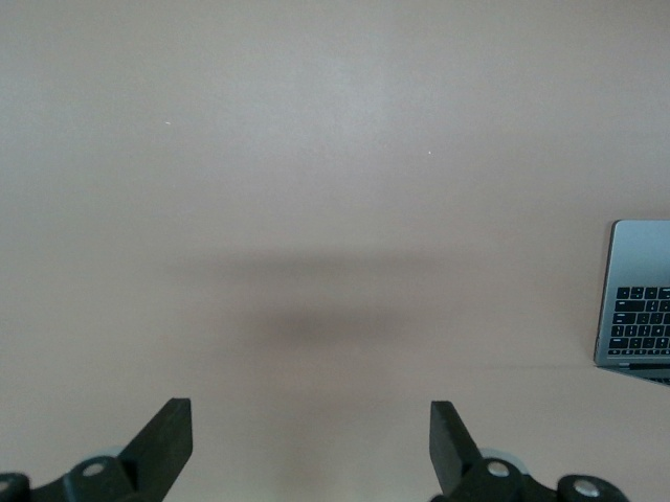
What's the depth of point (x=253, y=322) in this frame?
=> Point (x=253, y=322) sits about 55.2 centimeters away.
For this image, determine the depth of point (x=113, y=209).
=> Close to 51.8 centimeters.
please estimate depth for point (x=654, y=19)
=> Close to 48.7 centimeters.
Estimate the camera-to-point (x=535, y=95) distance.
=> 50.1 centimeters from the camera.
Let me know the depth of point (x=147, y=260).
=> I'd estimate 53.2 centimeters.
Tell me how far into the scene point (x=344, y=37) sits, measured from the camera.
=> 48.3 centimeters from the camera.
